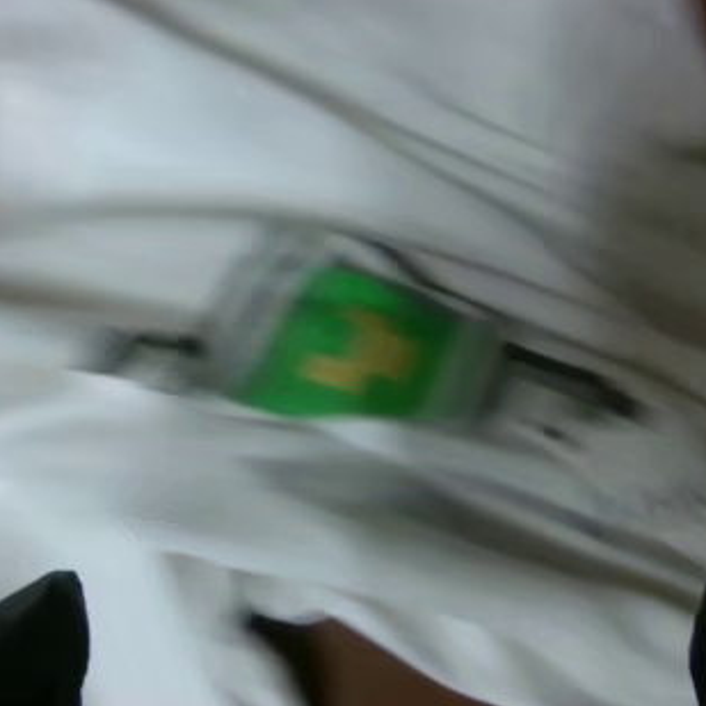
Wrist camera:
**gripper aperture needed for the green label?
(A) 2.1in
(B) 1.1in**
(A)

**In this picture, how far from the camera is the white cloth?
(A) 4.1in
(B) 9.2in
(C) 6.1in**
(B)

